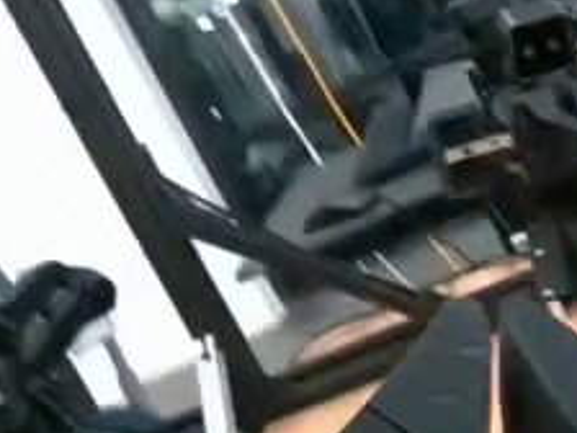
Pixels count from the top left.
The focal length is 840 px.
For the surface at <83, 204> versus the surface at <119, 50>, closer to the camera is the surface at <83, 204>.
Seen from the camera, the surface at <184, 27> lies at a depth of 3.89 metres.
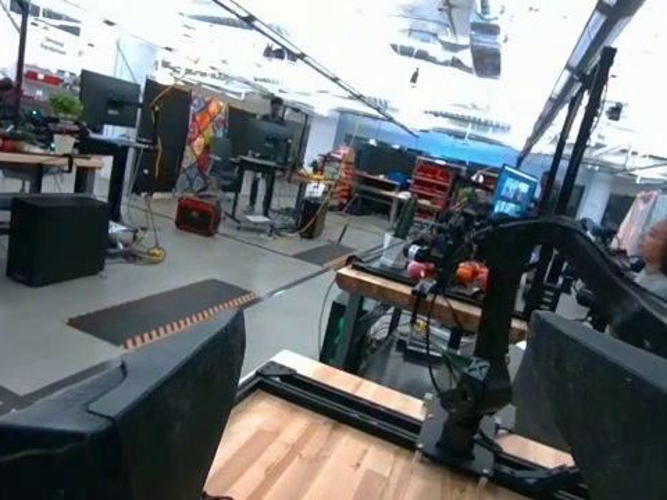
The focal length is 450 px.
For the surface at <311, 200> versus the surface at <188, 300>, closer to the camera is the surface at <188, 300>.
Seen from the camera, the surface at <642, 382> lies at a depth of 0.07 metres.
